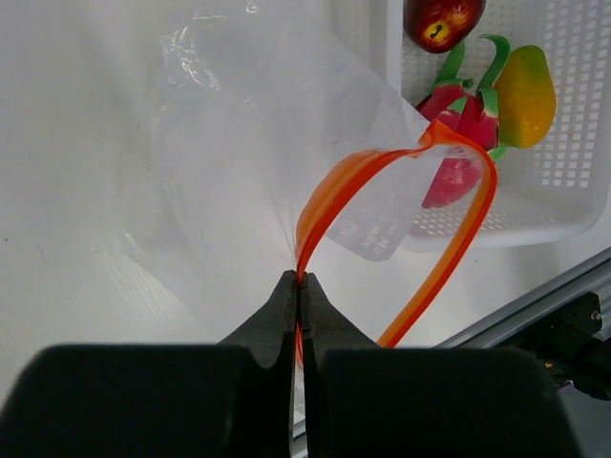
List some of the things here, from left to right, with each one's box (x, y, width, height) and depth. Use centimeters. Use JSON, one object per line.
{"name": "white plastic basket", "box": [402, 0, 209, 251], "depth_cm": 43.2}
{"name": "dark red apple", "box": [404, 0, 82, 53], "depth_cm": 35.4}
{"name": "pink dragon fruit", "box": [416, 35, 95, 173], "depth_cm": 34.9}
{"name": "yellow mango", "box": [494, 45, 63, 103], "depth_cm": 39.4}

